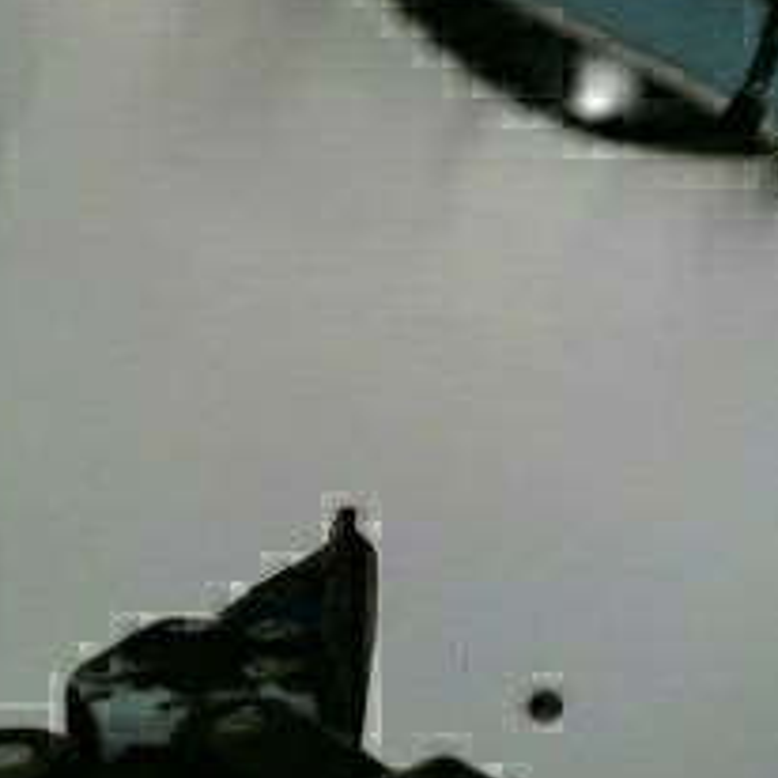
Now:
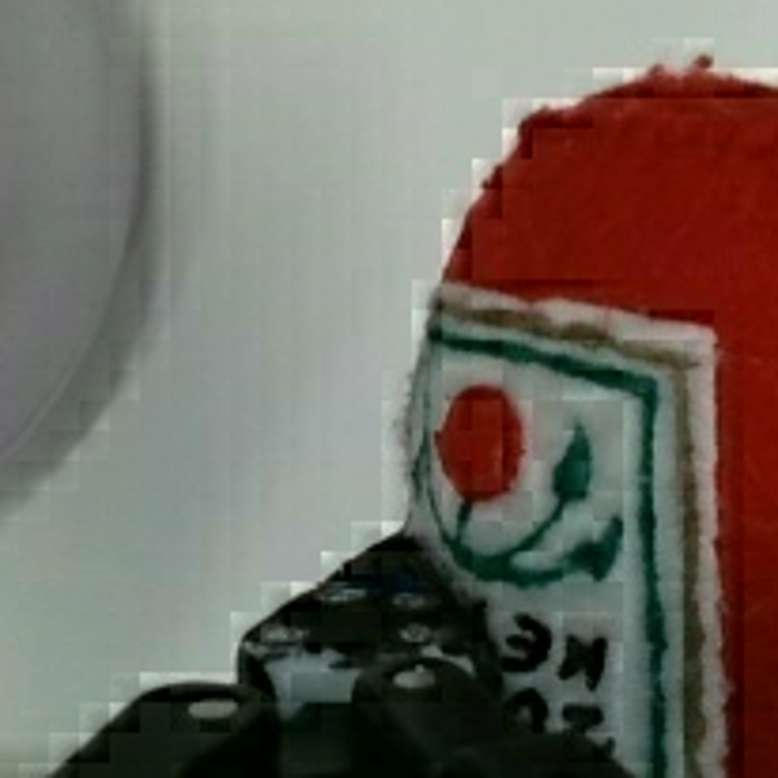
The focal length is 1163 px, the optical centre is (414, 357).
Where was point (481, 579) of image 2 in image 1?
moved
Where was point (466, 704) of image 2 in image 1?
on the gripper
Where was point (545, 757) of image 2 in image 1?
on the gripper
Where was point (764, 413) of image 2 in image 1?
out of view
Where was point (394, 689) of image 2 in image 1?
on the gripper
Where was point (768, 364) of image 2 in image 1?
out of view
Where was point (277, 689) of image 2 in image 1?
on the gripper
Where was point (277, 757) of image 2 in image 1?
on the gripper
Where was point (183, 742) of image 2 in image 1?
on the gripper
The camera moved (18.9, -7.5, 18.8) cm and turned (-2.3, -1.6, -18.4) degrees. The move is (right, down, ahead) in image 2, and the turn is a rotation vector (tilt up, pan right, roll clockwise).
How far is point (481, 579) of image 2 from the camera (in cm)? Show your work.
Match in image 1: it moved, so can't triangulate
Depth by eye ≈ 12.7 cm
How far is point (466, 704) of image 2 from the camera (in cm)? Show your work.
Match in image 1: it moves with the camera, so can't triangulate
Depth by eye ≈ 10.4 cm
